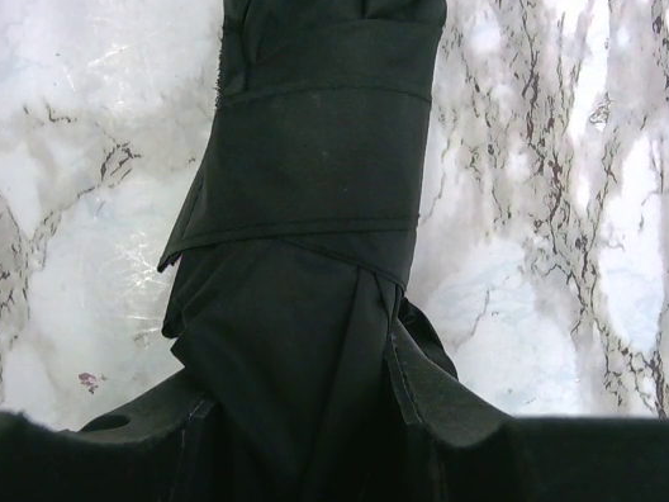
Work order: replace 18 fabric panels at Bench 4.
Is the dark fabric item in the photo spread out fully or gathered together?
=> The dark fabric item is gathered together into folds.
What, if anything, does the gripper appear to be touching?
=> The gripper appears to be touching the folded black fabric at the bottom of the view.
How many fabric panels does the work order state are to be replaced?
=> 18 fabric panels
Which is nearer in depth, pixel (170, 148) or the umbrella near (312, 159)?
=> umbrella near (312, 159)
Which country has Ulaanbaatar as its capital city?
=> Mongolia has Ulaanbaatar as its capital city.
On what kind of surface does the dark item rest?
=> The dark item rests on a pale surface with a marble-like veined pattern.
